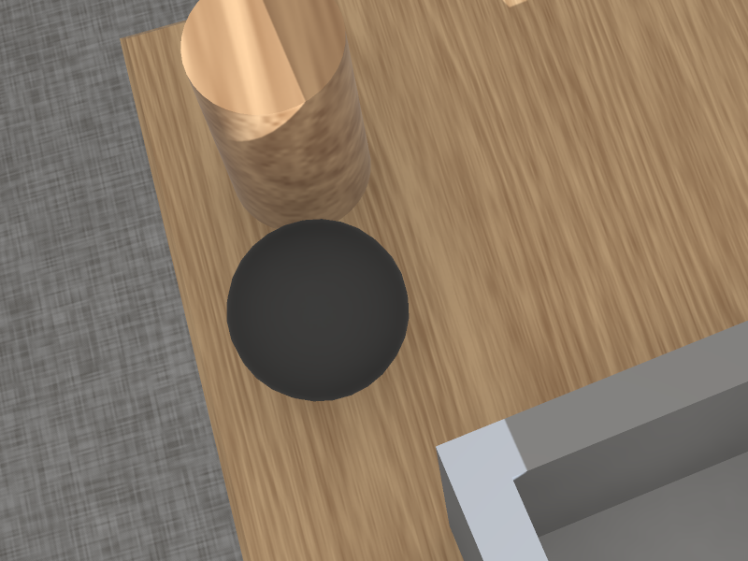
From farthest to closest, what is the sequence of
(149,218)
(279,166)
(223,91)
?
1. (149,218)
2. (279,166)
3. (223,91)

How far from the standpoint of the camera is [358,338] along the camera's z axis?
12.78 inches

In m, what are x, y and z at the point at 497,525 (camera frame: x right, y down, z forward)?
(0.023, 0.045, 0.267)

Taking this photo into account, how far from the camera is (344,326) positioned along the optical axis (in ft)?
1.06

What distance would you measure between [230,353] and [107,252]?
3.004 ft

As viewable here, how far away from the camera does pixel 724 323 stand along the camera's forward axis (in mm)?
356

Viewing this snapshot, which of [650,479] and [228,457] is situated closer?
[650,479]

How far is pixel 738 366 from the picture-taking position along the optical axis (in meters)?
0.27

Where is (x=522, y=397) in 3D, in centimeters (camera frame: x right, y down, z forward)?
(3.6, 2.8, 35.3)

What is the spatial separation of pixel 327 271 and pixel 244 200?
0.05m

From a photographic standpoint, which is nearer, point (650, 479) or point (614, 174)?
point (650, 479)

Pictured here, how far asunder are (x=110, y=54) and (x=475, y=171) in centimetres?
100.4

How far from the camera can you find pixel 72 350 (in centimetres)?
122.8

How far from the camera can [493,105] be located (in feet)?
1.25

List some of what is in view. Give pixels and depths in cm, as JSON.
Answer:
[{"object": "ball", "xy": [317, 309], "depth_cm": 32.1}]

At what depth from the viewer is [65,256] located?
49.58 inches

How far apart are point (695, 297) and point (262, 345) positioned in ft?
0.36

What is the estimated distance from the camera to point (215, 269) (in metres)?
0.37
